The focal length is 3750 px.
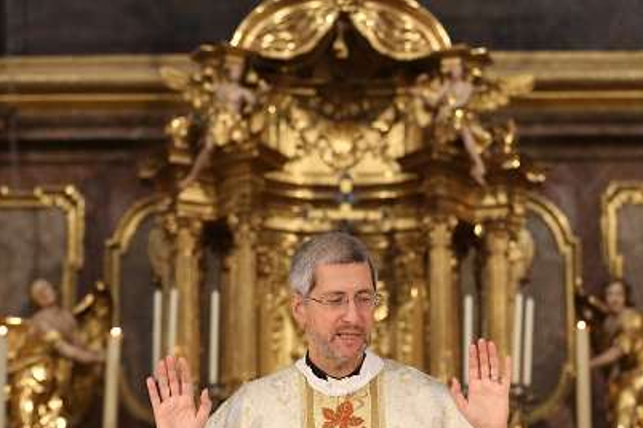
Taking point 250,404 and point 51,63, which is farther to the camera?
point 51,63

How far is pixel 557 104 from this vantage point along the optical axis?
18.3m

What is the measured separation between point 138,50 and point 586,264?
2.50 metres

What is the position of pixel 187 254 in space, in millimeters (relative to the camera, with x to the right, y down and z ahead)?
(-597, 182, 16762)

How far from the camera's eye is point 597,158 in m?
18.2

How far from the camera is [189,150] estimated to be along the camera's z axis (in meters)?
16.8

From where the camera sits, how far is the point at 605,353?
1692 centimetres

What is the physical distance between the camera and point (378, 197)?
56.8ft

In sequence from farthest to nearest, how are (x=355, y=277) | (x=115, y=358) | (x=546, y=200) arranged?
1. (x=546, y=200)
2. (x=115, y=358)
3. (x=355, y=277)

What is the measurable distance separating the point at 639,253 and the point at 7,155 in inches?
122

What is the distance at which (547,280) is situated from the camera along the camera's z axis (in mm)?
17731

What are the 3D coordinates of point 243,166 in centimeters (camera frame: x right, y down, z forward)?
(-34, -21, 1657)

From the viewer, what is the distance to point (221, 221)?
16867mm

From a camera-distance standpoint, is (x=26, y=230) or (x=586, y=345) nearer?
(x=586, y=345)

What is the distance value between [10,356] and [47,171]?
1781mm

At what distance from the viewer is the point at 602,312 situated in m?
17.4

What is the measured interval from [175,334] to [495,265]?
1509 mm

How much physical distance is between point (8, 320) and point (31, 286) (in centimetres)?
66

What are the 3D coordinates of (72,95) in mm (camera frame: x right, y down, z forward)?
(-1215, -582, 18338)

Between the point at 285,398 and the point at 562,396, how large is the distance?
7033 millimetres

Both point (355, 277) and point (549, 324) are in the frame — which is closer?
point (355, 277)

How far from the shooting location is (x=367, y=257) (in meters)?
10.1

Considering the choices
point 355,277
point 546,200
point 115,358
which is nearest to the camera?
point 355,277
